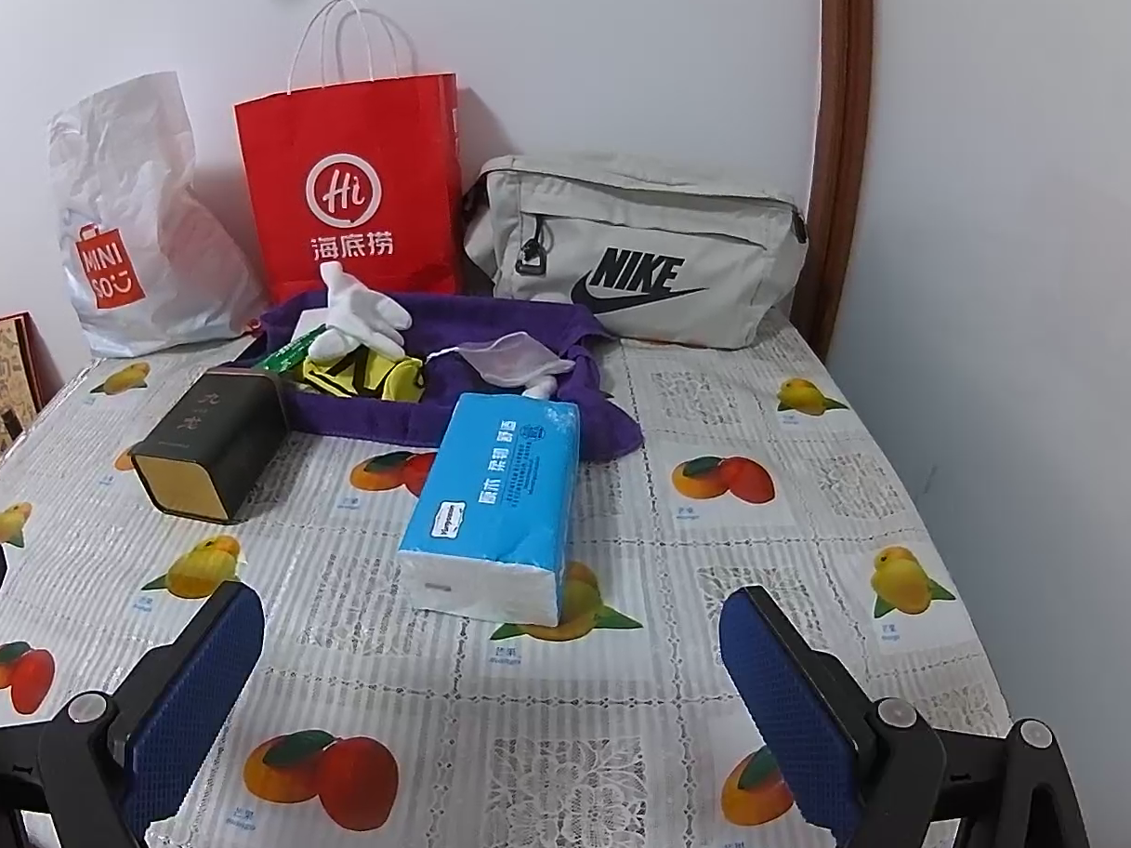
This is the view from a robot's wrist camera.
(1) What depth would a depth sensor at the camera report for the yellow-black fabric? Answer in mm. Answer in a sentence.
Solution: The distance between the lens and the yellow-black fabric is 503 millimetres.
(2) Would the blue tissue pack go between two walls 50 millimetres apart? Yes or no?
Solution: No.
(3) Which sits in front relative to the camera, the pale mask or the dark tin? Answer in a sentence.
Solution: Out of the pale mask and the dark tin, closest to the camera is the dark tin.
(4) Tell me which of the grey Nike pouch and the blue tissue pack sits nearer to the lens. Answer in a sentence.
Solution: Comparing how far the grey Nike pouch and the blue tissue pack are from the camera, the nearer is the blue tissue pack.
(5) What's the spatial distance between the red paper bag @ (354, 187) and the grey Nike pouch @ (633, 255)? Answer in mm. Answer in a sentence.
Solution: The red paper bag @ (354, 187) and the grey Nike pouch sit about 304 millimetres from each other.
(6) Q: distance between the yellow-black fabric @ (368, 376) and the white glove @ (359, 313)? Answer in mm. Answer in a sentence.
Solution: A string stretched from the yellow-black fabric to the white glove would measure 61 millimetres.
